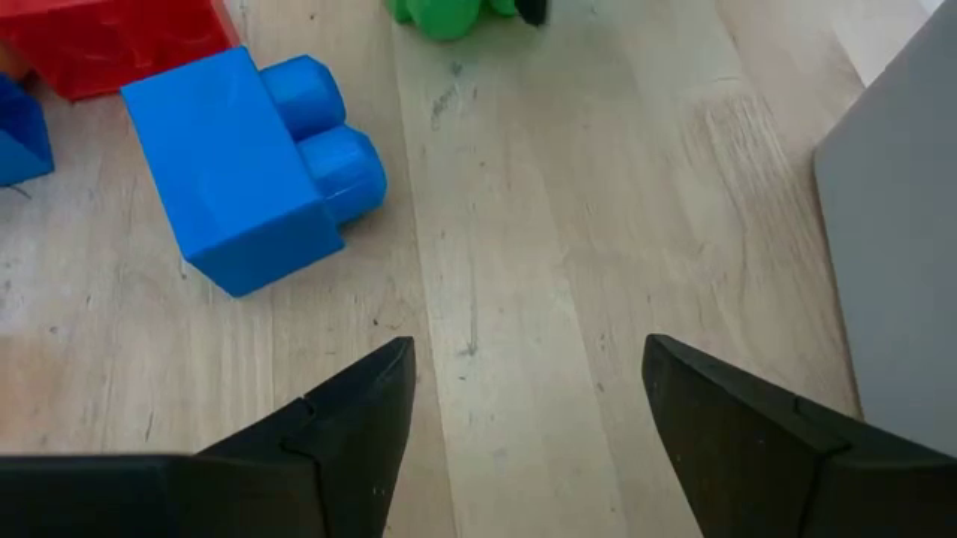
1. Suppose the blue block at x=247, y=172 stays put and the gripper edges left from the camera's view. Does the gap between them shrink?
yes
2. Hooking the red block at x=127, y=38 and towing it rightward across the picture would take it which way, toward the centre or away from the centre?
toward the centre
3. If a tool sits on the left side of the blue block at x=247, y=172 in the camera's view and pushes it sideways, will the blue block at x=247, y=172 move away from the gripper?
no
